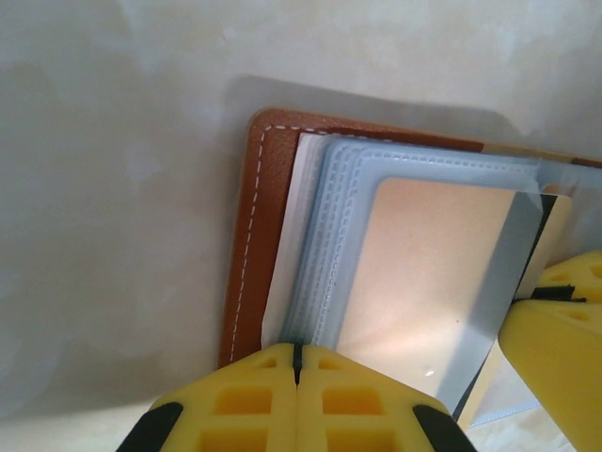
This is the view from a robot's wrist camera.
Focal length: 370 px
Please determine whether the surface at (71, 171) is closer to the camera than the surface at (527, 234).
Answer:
yep
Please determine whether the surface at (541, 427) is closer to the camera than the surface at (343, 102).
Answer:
nope
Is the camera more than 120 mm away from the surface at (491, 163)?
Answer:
nope
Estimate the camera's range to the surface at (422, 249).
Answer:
93 mm
